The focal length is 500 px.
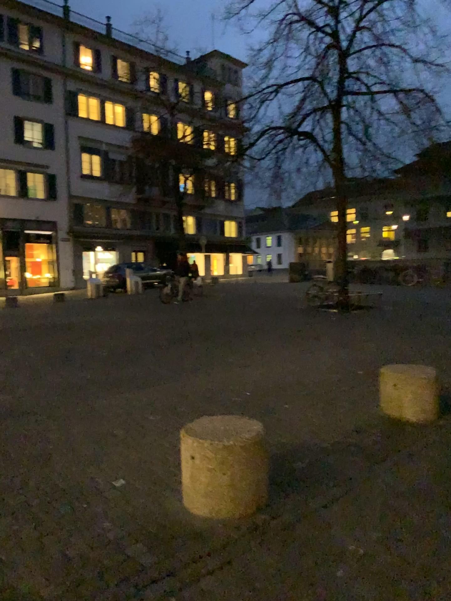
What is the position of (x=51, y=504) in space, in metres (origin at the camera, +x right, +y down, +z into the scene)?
(-0.96, 1.17, 2.77)

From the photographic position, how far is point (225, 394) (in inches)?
192

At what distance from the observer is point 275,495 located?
2.87 meters

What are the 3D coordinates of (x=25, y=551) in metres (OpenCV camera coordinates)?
(-0.92, 1.19, 2.31)

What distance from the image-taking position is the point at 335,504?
2.75 m

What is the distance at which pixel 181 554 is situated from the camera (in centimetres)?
228

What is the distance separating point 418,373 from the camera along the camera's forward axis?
14.3 ft

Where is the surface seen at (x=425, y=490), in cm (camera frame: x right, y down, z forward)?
(118, 116, 293)

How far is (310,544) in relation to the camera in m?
2.35

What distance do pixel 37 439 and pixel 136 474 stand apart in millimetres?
1081

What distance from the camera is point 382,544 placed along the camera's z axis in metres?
2.35

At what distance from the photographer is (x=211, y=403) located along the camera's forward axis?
15.1 feet

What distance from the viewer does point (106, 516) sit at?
2.63 m

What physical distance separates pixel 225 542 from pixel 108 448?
1.48 m

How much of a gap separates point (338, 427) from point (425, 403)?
859mm
